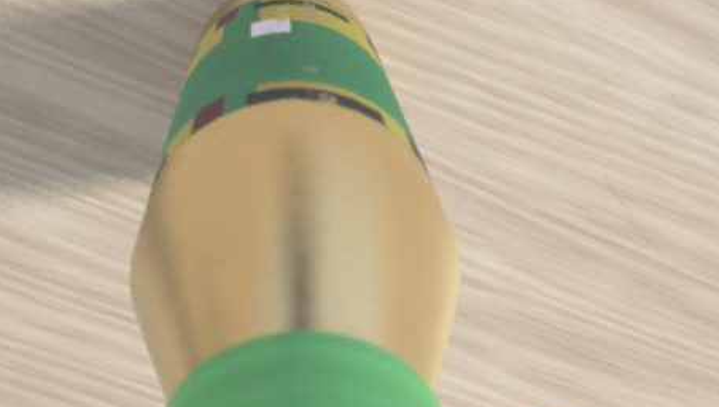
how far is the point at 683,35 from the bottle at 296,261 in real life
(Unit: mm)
150 millimetres
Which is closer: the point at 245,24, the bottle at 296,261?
The bottle at 296,261
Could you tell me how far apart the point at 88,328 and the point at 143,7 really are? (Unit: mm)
96 millimetres
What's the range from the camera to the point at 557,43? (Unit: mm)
197 millimetres
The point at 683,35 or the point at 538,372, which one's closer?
The point at 683,35
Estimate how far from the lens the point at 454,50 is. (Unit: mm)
195 millimetres
